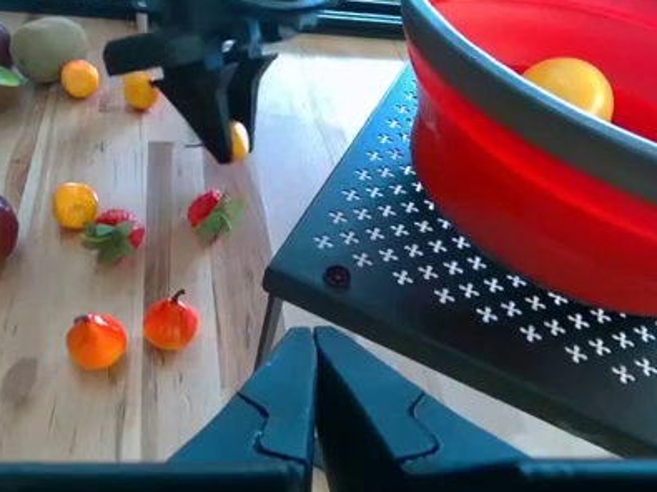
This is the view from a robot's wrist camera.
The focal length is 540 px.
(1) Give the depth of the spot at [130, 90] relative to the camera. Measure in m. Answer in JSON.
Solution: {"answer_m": 0.457}
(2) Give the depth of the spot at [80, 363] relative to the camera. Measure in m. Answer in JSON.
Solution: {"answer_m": 0.281}
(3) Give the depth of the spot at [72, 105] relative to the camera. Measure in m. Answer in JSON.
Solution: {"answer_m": 0.449}
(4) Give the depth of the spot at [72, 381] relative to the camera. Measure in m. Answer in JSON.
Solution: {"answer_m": 0.281}
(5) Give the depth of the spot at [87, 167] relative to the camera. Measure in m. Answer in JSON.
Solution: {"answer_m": 0.400}
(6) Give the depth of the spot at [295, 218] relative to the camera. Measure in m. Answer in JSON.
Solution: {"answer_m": 0.411}
